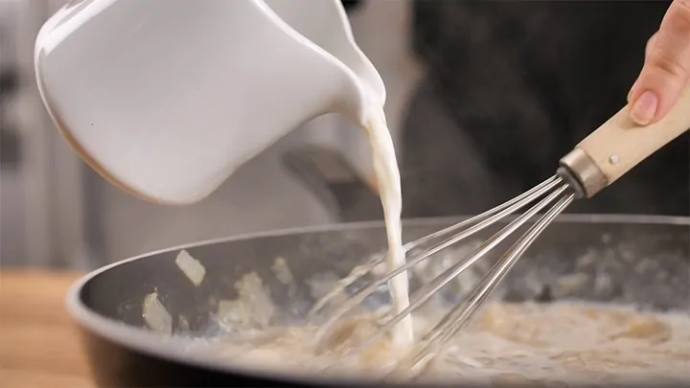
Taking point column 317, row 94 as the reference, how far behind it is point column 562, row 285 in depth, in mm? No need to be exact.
216 mm.

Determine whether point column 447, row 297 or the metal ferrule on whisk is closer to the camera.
The metal ferrule on whisk.

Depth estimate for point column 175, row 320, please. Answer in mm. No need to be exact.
615 mm.

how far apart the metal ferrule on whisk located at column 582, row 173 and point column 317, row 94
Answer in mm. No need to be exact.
130 mm.

